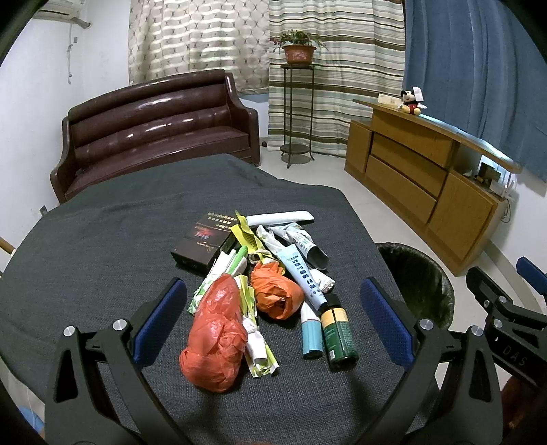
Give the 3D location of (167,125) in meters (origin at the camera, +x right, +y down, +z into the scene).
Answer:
(-0.978, -0.878, 1.614)

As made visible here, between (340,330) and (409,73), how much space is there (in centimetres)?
194.2

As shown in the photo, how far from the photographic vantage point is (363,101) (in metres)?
1.259

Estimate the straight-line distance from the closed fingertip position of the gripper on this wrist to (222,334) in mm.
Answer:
57

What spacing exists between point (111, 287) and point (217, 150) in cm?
156.9

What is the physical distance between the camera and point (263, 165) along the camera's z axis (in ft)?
6.285

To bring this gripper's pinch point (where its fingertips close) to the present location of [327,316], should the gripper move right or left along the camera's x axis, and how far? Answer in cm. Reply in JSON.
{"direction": "right", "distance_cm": 4.6}

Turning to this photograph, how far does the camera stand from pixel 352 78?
1533mm

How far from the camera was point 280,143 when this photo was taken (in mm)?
2146

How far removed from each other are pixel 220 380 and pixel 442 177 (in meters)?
1.217

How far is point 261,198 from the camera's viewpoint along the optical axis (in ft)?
1.112

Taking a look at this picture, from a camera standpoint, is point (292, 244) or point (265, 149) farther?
point (265, 149)

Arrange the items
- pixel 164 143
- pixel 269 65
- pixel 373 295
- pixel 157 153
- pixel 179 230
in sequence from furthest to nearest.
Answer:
pixel 269 65
pixel 164 143
pixel 157 153
pixel 179 230
pixel 373 295

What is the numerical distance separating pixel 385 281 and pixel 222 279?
17.4 cm

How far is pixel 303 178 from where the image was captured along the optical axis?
169.2 cm

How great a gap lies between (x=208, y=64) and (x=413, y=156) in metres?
2.041

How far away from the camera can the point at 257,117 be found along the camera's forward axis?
1.603 metres

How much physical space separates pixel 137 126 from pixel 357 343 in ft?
7.116

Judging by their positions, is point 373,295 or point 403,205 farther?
point 403,205

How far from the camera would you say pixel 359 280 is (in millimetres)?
210

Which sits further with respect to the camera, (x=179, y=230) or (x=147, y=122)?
(x=147, y=122)

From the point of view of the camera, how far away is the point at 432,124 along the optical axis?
2.481ft

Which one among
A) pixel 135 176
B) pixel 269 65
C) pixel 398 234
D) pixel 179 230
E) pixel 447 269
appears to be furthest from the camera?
pixel 269 65

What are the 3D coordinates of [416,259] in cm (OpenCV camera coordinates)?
(29.7, 8.1, 36.4)

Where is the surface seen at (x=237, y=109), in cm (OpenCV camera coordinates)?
(-33.2, -100.9, 170.3)

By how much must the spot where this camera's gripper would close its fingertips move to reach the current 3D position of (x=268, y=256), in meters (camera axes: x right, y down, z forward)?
(-0.007, 0.004, 0.101)

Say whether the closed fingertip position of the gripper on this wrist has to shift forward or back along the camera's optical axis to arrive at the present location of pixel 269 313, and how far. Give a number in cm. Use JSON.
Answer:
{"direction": "forward", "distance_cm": 4.5}
